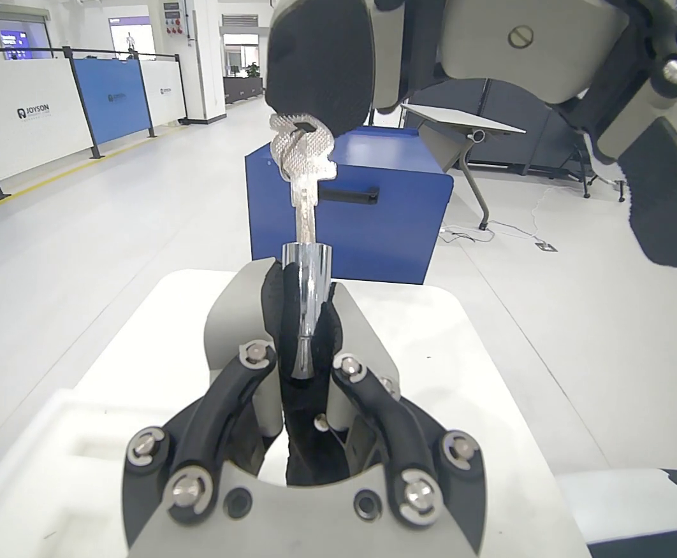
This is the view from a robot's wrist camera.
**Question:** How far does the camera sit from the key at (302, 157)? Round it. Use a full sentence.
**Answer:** The range from the camera to the key at (302, 157) is 12 centimeters.

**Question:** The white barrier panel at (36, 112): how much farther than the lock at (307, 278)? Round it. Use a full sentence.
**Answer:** Seen from the camera, the white barrier panel at (36, 112) lies further off than the lock at (307, 278) by about 250 centimeters.

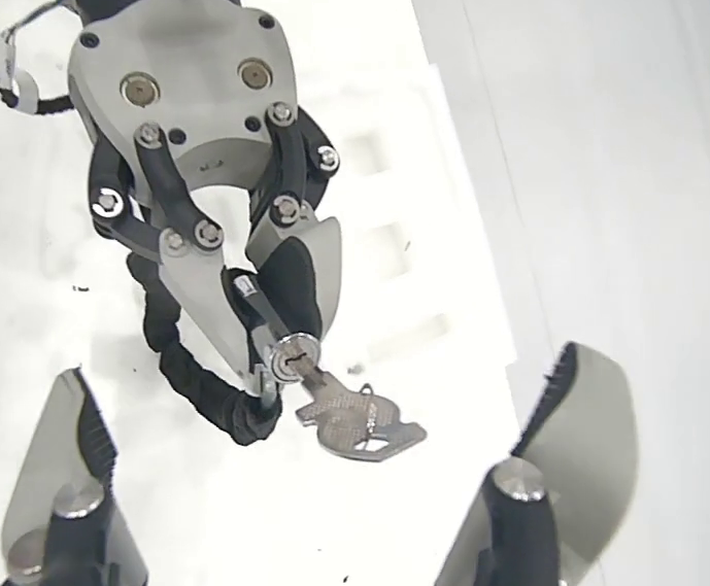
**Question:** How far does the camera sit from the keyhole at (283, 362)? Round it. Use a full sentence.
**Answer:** The range from the camera to the keyhole at (283, 362) is 16 centimeters.

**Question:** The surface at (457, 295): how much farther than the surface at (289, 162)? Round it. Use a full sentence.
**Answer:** Seen from the camera, the surface at (457, 295) lies further off than the surface at (289, 162) by about 33 centimeters.

